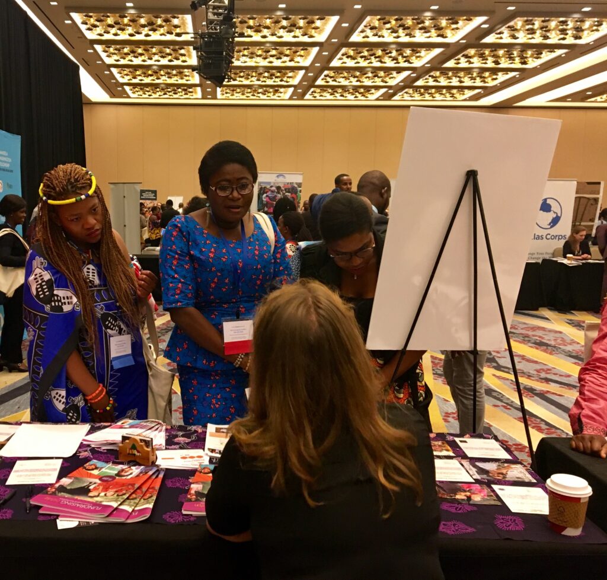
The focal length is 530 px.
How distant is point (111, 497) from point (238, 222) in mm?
898

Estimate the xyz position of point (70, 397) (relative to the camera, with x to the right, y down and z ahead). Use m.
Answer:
(-0.73, 0.33, 1.65)

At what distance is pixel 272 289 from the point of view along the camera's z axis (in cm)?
180

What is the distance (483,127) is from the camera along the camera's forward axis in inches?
53.1

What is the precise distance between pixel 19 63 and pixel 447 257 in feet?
25.8

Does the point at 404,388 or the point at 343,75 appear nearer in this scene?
the point at 404,388

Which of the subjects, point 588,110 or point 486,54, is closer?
point 486,54

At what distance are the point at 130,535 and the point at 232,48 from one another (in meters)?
6.15

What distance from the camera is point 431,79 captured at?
36.1 ft

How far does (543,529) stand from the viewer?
115cm

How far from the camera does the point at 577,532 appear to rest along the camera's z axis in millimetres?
1130

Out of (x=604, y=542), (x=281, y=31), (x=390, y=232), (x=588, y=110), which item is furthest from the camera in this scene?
(x=588, y=110)

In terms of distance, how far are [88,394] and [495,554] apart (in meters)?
1.23

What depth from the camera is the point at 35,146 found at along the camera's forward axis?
7.97 meters

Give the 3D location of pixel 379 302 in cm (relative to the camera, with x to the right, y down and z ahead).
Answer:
(21, 4, 147)

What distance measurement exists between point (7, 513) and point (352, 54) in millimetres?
9468

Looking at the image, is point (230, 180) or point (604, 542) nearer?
point (604, 542)

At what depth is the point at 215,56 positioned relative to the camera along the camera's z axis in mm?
6062

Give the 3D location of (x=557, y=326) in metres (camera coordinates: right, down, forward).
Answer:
(3.32, 0.48, 6.90)

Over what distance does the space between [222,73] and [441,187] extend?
5429 millimetres

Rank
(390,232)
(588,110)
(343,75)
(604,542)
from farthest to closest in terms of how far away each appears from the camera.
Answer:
(588,110), (343,75), (390,232), (604,542)

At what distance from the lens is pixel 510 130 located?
4.48 ft

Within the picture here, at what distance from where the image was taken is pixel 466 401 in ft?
8.82
